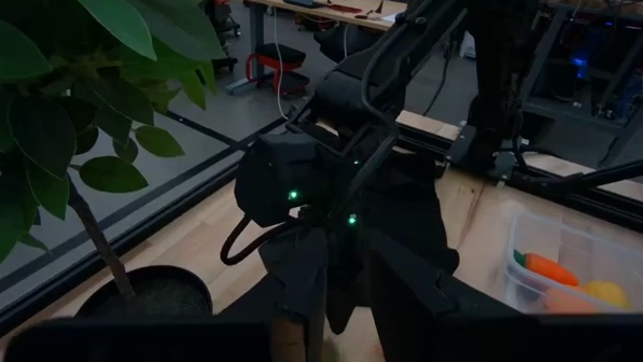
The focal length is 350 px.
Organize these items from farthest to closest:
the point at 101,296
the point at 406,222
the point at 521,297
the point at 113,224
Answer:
the point at 113,224, the point at 406,222, the point at 521,297, the point at 101,296

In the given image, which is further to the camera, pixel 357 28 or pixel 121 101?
pixel 357 28

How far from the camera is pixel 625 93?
2566 millimetres

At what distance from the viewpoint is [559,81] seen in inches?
96.86

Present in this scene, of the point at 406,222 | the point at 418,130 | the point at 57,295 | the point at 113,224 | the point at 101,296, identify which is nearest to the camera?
the point at 101,296

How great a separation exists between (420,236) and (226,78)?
10.122 ft

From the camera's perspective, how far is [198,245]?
1.656 feet

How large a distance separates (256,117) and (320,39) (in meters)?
0.84

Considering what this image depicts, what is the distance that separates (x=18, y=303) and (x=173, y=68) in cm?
43.4

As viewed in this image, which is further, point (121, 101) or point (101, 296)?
point (101, 296)

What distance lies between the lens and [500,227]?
0.58 m

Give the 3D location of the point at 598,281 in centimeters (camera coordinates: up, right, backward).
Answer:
(-13.4, 36.9, -46.4)

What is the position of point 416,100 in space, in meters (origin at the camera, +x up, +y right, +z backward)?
(0.741, 0.876, -3.259)

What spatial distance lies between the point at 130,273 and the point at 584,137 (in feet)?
10.85

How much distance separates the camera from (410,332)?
6.9cm

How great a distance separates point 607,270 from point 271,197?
0.55 m

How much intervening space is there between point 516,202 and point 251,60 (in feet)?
9.50

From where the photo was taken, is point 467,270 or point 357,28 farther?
point 357,28

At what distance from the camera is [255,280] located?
0.46 meters

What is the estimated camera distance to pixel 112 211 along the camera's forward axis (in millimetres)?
1756

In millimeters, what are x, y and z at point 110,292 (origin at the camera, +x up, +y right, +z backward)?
(-109, -206, -331)

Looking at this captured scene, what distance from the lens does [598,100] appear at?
2.58 metres

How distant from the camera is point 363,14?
2.24m
